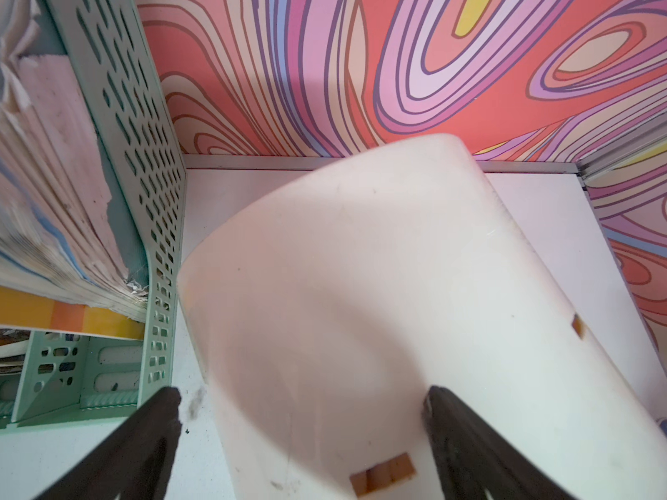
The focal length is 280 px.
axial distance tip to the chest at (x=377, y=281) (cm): 3
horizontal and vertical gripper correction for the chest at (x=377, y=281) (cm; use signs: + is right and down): [3, -3]
